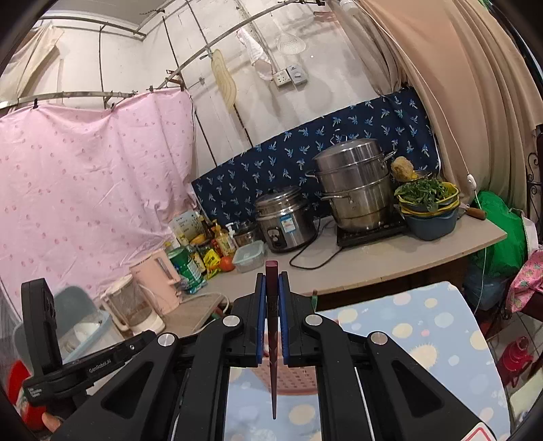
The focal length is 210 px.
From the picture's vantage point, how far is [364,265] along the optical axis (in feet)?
2.053

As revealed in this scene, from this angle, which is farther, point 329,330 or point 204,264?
point 204,264

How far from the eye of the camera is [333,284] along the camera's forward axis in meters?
0.606

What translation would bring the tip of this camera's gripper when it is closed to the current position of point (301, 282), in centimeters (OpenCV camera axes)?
(9.4, 14.7, 56.1)

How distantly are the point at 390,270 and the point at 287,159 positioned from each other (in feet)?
2.531

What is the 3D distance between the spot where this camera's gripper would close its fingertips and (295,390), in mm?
356

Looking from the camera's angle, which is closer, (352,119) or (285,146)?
(352,119)

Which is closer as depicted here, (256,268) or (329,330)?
(329,330)

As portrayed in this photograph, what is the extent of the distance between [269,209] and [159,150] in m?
0.749

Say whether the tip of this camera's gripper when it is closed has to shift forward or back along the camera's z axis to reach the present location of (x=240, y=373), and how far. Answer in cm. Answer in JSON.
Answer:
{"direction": "forward", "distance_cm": 30.8}

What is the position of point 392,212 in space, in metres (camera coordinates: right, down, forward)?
(0.471, -0.061, 0.731)

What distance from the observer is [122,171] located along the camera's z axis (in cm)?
84.9

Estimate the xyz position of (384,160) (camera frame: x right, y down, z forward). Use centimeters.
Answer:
(39.3, -23.8, 64.1)

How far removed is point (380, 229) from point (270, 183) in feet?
2.179

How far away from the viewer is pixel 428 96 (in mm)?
612

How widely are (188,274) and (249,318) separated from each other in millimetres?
913

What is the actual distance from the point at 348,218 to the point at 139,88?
5.052 feet

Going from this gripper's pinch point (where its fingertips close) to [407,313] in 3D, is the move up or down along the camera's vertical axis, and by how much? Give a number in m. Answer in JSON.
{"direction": "down", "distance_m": 0.169}

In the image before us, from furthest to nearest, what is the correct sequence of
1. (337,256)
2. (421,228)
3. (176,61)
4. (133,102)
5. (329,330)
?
1. (176,61)
2. (133,102)
3. (337,256)
4. (421,228)
5. (329,330)

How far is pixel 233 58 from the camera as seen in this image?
3.312 feet

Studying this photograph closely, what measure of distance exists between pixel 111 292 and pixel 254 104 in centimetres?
120.9

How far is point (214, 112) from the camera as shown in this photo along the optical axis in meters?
1.191

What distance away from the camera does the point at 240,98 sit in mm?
1116

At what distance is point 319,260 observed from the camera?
776 mm

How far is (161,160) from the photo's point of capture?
1046 mm

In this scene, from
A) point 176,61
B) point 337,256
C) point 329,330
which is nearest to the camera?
point 329,330

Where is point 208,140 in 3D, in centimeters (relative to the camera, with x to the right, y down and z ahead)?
(-43.1, -58.3, 127.7)
